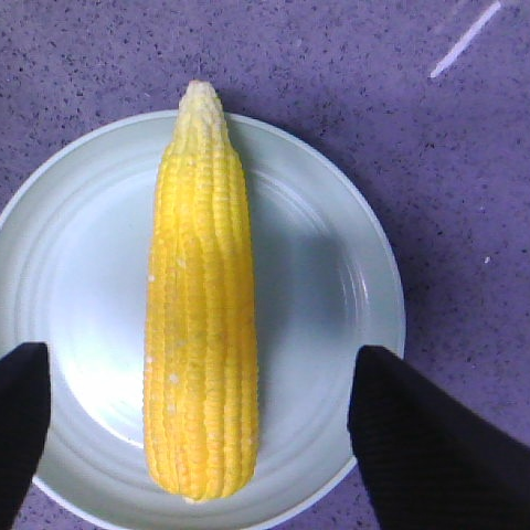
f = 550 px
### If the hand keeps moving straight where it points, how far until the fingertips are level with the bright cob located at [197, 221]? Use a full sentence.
In the pointing direction, the distance still to close between the jaws and the bright cob located at [197, 221] is 11.3cm.

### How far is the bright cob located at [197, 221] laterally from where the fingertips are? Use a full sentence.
The left-right offset of the bright cob located at [197, 221] with respect to the end effector is 0.3cm left.

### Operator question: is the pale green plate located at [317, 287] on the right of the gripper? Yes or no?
Yes.

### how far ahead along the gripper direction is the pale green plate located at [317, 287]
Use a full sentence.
The approach depth from the fingertips to the pale green plate located at [317, 287] is about 14.1cm.

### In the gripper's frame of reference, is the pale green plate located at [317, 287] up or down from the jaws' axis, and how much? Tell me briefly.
It's 4.4cm down in the gripper's frame.

